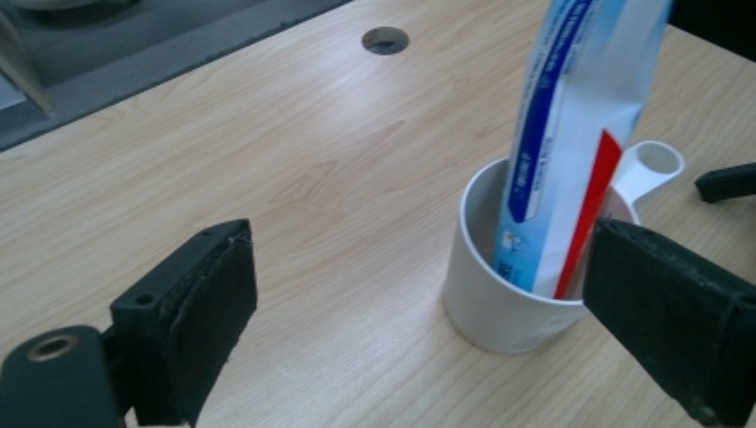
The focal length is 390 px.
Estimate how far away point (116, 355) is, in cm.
6.0
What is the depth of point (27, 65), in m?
1.276
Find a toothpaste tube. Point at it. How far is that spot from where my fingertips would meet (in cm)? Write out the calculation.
Where the fingertips would meet: at (411, 239), depth ≈ 11.4 cm
Toothpaste tube: at (599, 40), depth ≈ 12.8 cm
Forward = object depth − fingertip depth = 12.8 − 11.4 = 1.4 cm
Right of the fingertips ≈ 6.4 cm
Down from the fingertips ≈ -6.6 cm
Total distance = √(forward² + right² + down²) = √(1.4² + 6.4² + (-6.6)²) = 9.3 cm
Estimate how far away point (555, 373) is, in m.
0.222
